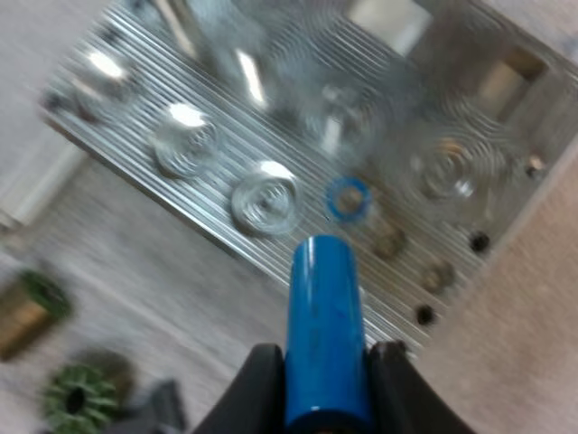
Need depth of the point at (59, 32) from the camera.
Options: 9 cm | 18 cm | 75 cm | 36 cm

36 cm

From the viewpoint of this shot, is the point at (467, 334) under 24 cm away?
Options: Yes | No

No

Need the camera-distance difference: the point at (162, 330) minus the point at (392, 257).
Options: 1 cm | 3 cm | 12 cm | 6 cm

6 cm

Is the camera more than 18 cm away from the point at (61, 70)?
Options: Yes | No

Yes

How far into the scene is the point at (388, 121), counting from the camera?
Options: 9 cm | 52 cm | 16 cm | 29 cm

29 cm

Estimate the real-world distance between the point at (392, 257) and the point at (61, 70).
Options: 20 cm | 36 cm | 11 cm | 66 cm

20 cm

What is the distance between the camera and the point at (362, 24)?
Options: 55 cm | 100 cm | 180 cm | 31 cm

31 cm

